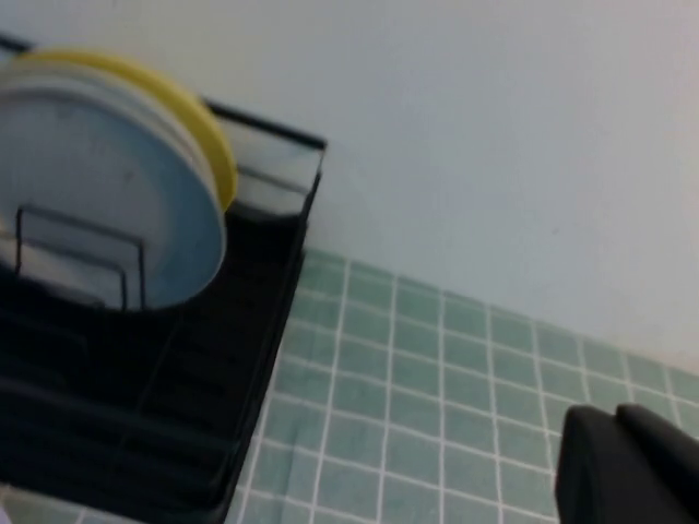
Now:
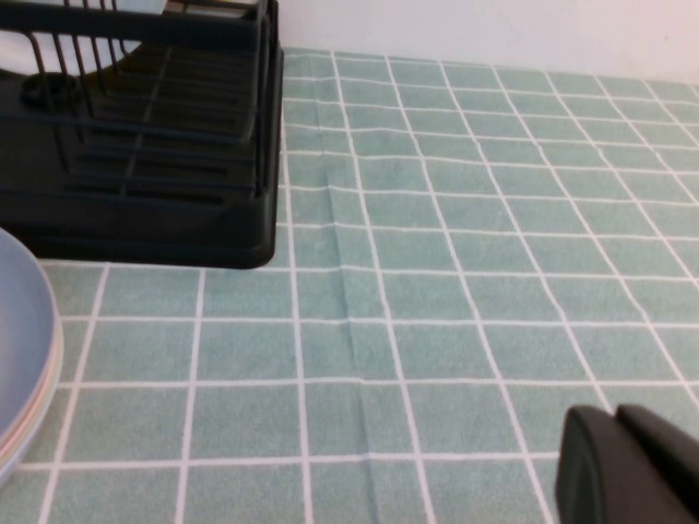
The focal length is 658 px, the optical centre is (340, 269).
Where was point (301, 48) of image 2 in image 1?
[324, 251]
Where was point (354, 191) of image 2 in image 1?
[315, 455]
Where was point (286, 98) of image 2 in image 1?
[291, 320]
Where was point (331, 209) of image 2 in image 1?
[288, 477]
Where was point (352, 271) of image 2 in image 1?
out of view
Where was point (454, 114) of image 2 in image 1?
[435, 366]
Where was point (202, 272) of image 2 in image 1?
out of view
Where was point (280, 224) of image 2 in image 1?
[239, 487]
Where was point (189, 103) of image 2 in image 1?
[203, 318]
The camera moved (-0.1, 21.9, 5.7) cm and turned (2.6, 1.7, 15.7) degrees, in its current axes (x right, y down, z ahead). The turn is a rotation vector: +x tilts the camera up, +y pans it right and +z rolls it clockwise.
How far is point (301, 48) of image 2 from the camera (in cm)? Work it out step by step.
Match in image 1: (324, 251)
Lens distortion: small
Corrected for the turn = (324, 251) rotated by (-2.6, -1.7, -15.7) degrees = (304, 288)
Shift in y = 288 - 48 = 240 px
Pixels from centre = 288 - 269 = 19 px
Depth = (focal length × move down - pixels from centre × move ahead) / shift = (658 × 21.9 - 19 × 5.7) / 240 = (14410.2 - 108.3) / 240 = 14301.9 / 240 = 59.6 cm
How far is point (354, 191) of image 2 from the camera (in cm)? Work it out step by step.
Match in image 1: (315, 455)
Lens distortion: small
Corrected for the turn = (315, 455) rotated by (-2.6, -1.7, -15.7) degrees = (351, 490)
Shift in y = 490 - 191 = 299 px
Pixels from centre = 490 - 269 = 221 px
Depth = (focal length × move down - pixels from centre × move ahead) / shift = (658 × 21.9 - 221 × 5.7) / 299 = (14410.2 - 1259.7) / 299 = 13150.5 / 299 = 44.0 cm
